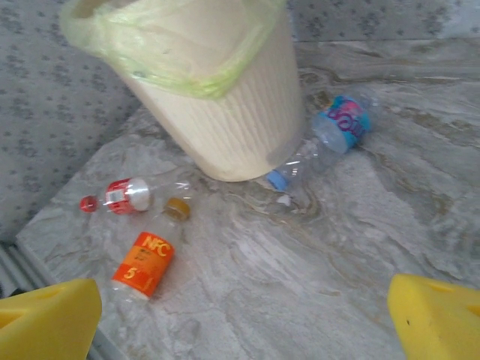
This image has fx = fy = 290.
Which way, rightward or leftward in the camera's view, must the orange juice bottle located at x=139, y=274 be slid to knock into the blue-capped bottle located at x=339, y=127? rightward
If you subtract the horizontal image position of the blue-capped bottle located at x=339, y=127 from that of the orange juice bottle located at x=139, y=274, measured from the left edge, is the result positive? no
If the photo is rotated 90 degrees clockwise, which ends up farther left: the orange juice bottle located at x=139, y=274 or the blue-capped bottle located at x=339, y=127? the orange juice bottle
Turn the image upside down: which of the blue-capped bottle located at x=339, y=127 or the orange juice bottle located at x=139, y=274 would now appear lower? the blue-capped bottle
